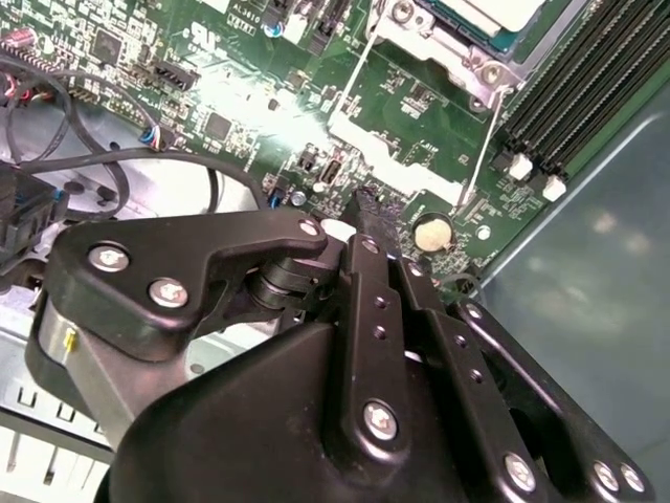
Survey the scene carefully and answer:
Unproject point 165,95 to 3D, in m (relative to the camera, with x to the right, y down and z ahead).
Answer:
(-0.080, -0.073, 0.198)

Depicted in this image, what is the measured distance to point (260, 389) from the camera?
66 millimetres

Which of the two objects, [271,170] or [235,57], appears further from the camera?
[271,170]

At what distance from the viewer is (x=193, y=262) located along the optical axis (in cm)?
8.1

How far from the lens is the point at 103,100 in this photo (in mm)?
201

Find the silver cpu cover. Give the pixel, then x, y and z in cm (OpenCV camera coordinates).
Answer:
(445, 36), at (4.6, -8.8, 17.0)

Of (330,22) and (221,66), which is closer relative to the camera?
(330,22)

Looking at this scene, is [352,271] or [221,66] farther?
[221,66]

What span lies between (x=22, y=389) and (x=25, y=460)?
0.340 m

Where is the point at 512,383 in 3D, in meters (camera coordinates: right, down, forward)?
(0.045, 0.033, 0.103)

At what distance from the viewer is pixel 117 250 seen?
0.073 meters

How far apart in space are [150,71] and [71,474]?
45.8 cm

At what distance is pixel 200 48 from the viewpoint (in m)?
0.185

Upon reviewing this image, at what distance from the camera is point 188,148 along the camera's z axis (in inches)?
8.30

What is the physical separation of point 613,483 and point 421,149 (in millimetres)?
155

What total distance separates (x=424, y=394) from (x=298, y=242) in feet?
0.155

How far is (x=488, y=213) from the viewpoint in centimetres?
21.8

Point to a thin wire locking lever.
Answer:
(484,149)

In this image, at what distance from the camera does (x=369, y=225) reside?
0.467 ft
